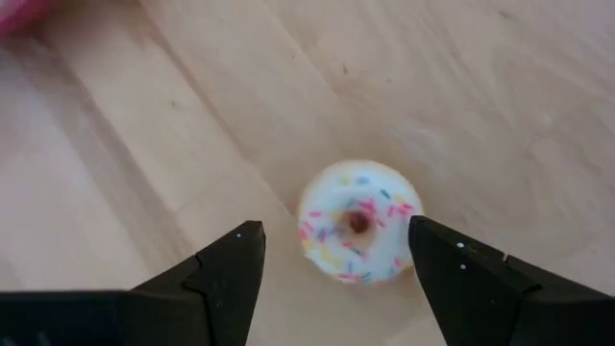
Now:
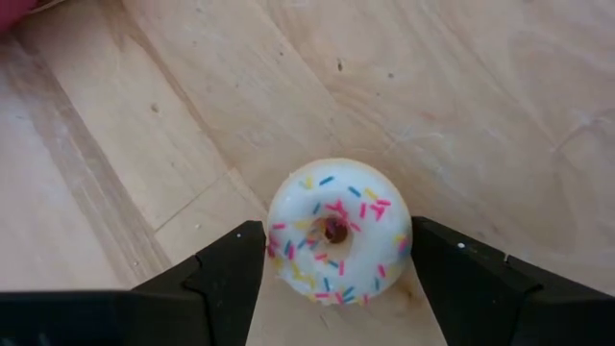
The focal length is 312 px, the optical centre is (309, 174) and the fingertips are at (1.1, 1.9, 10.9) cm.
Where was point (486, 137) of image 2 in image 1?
[469, 136]
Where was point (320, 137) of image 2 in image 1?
[326, 132]
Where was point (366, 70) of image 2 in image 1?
[368, 75]
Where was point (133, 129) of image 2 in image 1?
[153, 122]
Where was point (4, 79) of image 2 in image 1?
[20, 71]
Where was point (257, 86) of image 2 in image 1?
[270, 86]
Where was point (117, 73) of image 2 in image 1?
[137, 71]
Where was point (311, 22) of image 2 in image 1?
[320, 30]
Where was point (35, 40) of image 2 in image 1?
[52, 37]
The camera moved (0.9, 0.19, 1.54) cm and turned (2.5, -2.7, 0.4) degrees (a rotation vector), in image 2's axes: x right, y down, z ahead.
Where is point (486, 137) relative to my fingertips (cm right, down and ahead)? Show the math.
Same point in image 1: (469, 136)
Lens distortion: small
With the camera's turn undone = (469, 136) rotated by (-2.5, 2.7, -0.4) degrees = (487, 148)
Disparity in y = 148 - 137 = 11 px
Pixels from centre = 148 - 174 = -26 px
Depth = (focal length · move down - pixels from centre · move ahead) / disparity = (312 · 0.19 - (-26) · 1.54) / 11 = (59.28 - (-40.04)) / 11 = 99.32 / 11 = 9.0 cm
Right of the camera = (x - centre x) · depth / focal length = (486 - 309) · 9.0 / 312 = 5.1 cm
Down from the camera = (y - centre y) · depth / focal length = (137 - 174) · 9.0 / 312 = -1.1 cm
From the fingertips = (right, down, depth) - fingertips = (5.1, -1.1, 9.0) - (1.1, 1.9, 10.9) = (4.0, -3.0, -1.9) cm
Would closing now pinch that exact spot? no
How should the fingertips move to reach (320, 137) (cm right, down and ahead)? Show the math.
Same point in image 1: (326, 132)
Lens distortion: small
With the camera's turn undone = (326, 132) rotated by (-2.5, 2.7, -0.4) degrees = (340, 145)
Disparity in x = 340 - 320 = 20 px
Pixels from centre = 340 - 309 = 31 px
Depth = (focal length · move right - pixels from centre · move ahead) / disparity = (312 · 0.9 - 31 · 1.54) / 20 = (280.8 - 47.74) / 20 = 233.06 / 20 = 11.7 cm
Right of the camera = (x - centre x) · depth / focal length = (320 - 309) · 11.7 / 312 = 0.4 cm
Down from the camera = (y - centre y) · depth / focal length = (137 - 174) · 11.7 / 312 = -1.4 cm
From the fingertips = (right, down, depth) - fingertips = (0.4, -1.4, 11.7) - (1.1, 1.9, 10.9) = (-0.7, -3.3, 0.8) cm
Would closing now pinch that exact spot? no
